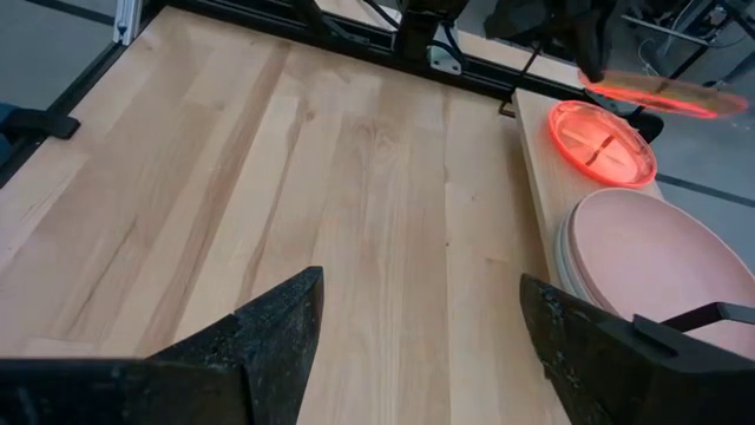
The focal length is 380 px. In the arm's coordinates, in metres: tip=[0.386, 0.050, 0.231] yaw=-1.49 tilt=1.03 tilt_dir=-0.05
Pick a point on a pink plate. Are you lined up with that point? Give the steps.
Pink plate: pixel (658, 266)
Where the gripper would land if lowered vertically: (326, 423)
Error right in the picture ≈ 0.313 m
Error up in the picture ≈ 0.141 m
Picture right, in the arm's axes = (cos(yaw), sin(yaw)) = (cos(-1.49), sin(-1.49)) = (0.081, -0.997)
Picture up, in the arm's axes = (-sin(yaw), cos(yaw)) = (0.997, 0.081)
Move = error right · picture right + error up · picture up = 0.313 · (0.081, -0.997) + 0.141 · (0.997, 0.081) = (0.166, -0.301) m
Goal = tip + move = (0.386, 0.050) + (0.166, -0.301) = (0.552, -0.251) m
Distance to move = √(0.166² + (-0.301)²) = 0.344 m
Lined up (within 0.02 m)? 0.344 ≥ 0.02, so no
